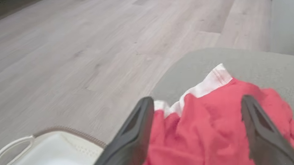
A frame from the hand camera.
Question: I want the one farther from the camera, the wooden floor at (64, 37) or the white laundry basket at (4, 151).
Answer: the wooden floor

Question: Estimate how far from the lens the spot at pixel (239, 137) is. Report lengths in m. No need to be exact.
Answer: approximately 0.18 meters

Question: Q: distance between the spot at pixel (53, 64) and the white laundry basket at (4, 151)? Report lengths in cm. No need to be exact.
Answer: approximately 65 centimeters

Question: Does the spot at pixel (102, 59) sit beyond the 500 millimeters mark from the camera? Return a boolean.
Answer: true

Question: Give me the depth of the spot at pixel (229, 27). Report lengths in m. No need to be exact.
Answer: approximately 1.24 meters

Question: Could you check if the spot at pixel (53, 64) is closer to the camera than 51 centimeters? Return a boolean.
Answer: false

